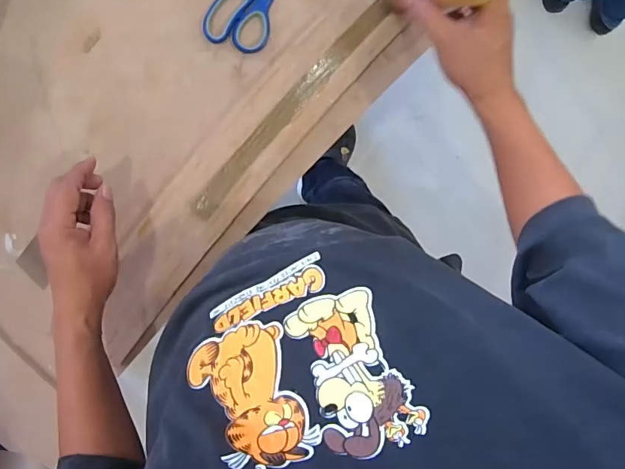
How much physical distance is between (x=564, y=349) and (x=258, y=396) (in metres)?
0.188

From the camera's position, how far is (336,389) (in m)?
0.264

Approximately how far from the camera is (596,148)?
151.0 centimetres

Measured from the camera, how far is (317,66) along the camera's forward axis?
1.564 feet

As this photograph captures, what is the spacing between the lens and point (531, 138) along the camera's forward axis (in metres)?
0.372

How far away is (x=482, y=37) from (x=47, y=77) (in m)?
0.468

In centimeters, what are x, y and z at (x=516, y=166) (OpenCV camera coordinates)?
(18.1, -5.8, 38.3)

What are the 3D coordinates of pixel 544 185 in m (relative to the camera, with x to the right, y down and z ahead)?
(0.205, -0.040, 0.373)

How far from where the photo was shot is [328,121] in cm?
51.7

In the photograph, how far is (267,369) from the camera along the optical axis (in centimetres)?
28.1

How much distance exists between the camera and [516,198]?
15.35 inches

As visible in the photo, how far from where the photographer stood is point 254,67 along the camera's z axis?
1.596ft

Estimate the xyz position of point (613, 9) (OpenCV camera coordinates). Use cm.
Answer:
(106.6, -79.0, 125.8)

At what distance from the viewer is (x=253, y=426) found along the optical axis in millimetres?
257
